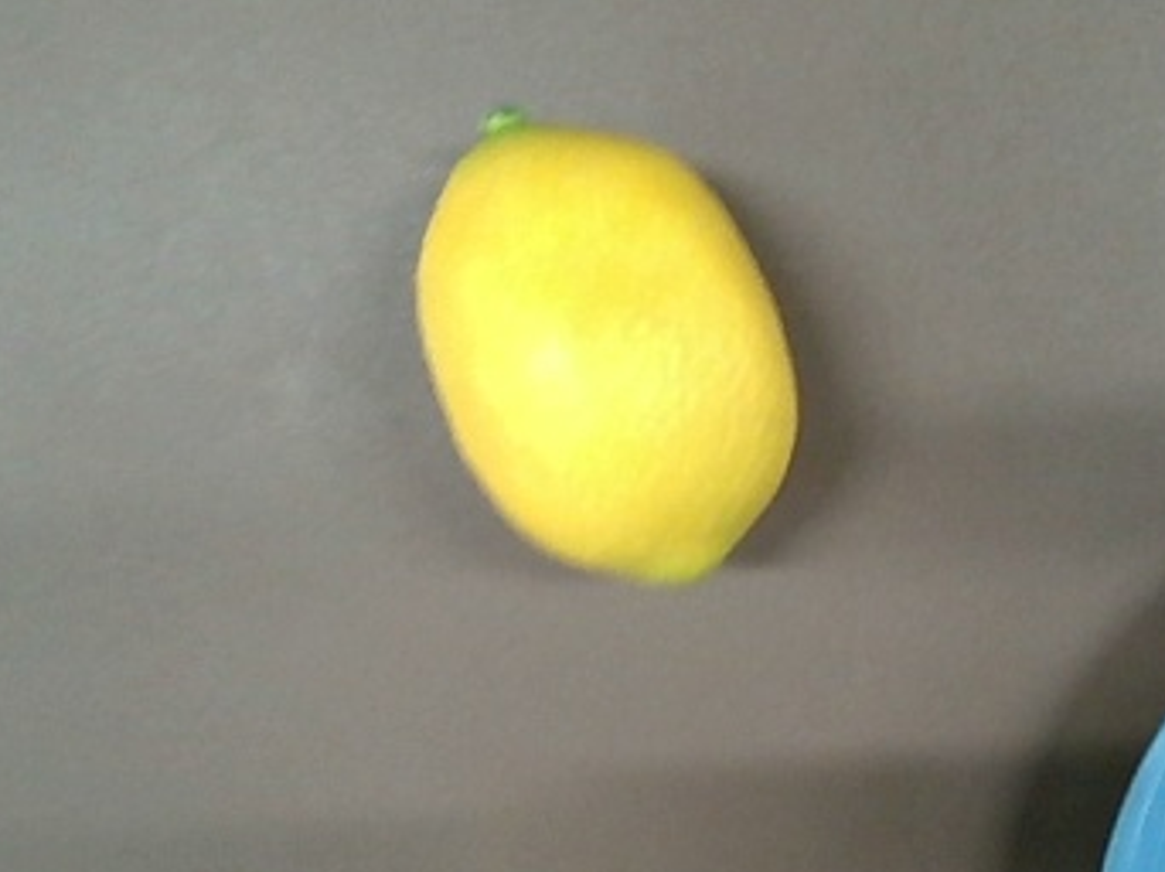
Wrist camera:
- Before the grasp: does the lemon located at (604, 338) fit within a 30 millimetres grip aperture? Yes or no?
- no
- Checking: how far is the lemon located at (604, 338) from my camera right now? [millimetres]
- 217 millimetres
